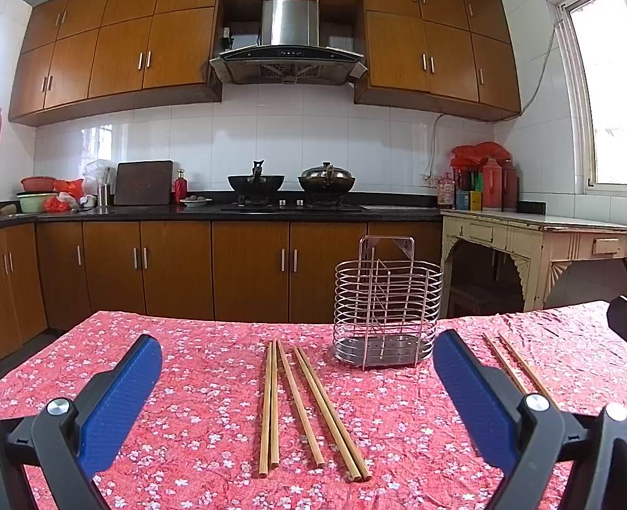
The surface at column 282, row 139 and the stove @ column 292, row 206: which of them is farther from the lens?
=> the surface at column 282, row 139
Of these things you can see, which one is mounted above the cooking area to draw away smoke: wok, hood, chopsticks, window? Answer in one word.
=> Hood
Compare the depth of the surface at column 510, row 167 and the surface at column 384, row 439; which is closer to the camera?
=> the surface at column 384, row 439
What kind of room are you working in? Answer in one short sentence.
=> I am working in a kitchen.
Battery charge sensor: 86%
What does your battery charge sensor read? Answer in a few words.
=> 86% battery charge
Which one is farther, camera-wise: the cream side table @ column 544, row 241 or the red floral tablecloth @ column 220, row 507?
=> the cream side table
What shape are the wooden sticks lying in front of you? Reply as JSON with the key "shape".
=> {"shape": "long and thin"}
